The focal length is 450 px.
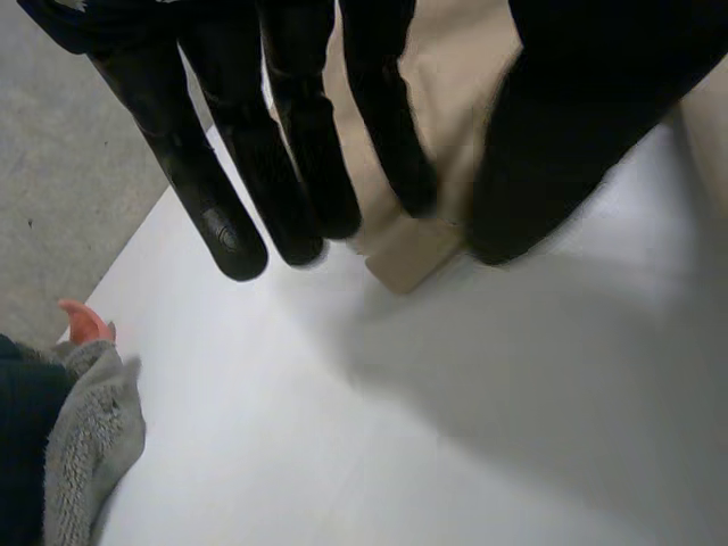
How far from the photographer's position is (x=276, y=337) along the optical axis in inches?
9.05

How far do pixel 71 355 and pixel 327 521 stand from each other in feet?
0.780

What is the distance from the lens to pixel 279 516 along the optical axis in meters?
0.166

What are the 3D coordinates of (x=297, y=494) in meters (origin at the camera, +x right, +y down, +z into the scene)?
(-0.025, 0.082, 0.167)

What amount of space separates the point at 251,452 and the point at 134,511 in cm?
9.1

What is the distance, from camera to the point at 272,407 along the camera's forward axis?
202 millimetres

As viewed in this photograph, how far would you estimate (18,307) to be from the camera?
0.536 metres

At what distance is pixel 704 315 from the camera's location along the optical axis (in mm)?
116

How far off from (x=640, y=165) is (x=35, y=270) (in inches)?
24.75

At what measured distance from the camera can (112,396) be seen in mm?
266

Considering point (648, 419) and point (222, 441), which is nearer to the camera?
point (648, 419)

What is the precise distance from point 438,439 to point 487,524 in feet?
0.094

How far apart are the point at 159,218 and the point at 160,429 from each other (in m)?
0.340

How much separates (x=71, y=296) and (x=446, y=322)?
1.873 ft

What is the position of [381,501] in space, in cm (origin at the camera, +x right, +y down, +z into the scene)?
(0.5, 7.2, 14.3)

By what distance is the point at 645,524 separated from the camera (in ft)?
0.327

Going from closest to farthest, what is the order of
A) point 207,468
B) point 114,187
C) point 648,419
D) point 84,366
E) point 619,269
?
point 648,419
point 619,269
point 207,468
point 84,366
point 114,187

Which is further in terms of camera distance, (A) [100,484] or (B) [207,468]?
(A) [100,484]

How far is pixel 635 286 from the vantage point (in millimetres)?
130

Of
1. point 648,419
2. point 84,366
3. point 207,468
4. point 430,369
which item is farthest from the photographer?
point 84,366

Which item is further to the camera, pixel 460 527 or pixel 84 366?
pixel 84 366

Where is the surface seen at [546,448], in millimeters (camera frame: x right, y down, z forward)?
(49, 47, 121)

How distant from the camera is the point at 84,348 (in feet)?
0.979
